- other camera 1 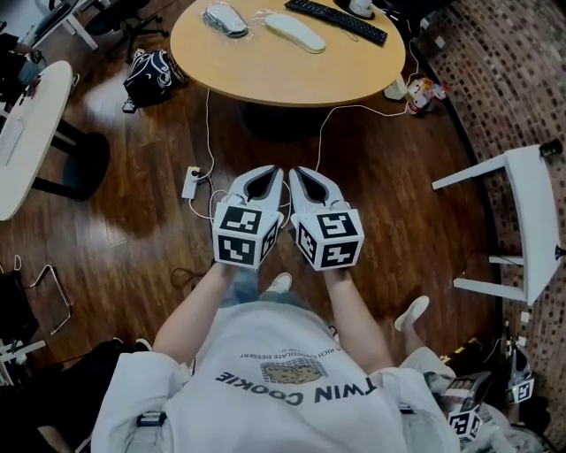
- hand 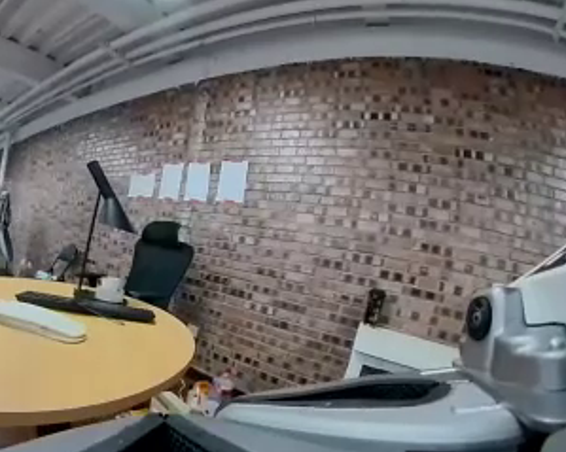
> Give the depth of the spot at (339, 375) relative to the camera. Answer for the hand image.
1.69 metres
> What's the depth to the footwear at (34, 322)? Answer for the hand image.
0.45 metres
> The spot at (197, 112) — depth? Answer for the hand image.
2.30 metres
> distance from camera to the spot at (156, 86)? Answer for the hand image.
2.52 metres
